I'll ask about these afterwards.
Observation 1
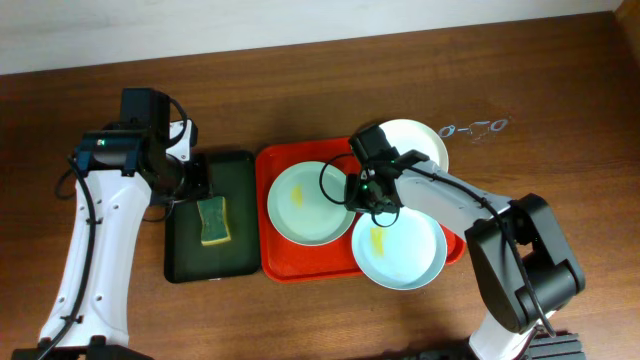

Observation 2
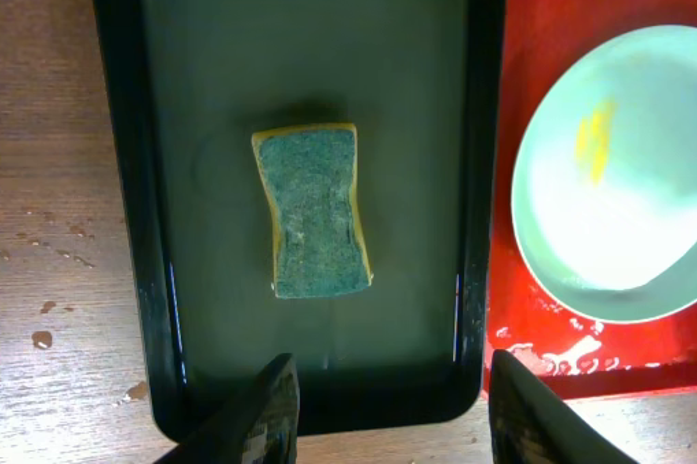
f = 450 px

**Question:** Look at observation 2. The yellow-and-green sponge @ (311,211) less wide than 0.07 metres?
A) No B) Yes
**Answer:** B)

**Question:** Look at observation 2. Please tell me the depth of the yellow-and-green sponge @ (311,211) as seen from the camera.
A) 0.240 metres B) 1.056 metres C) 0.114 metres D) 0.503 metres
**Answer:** A)

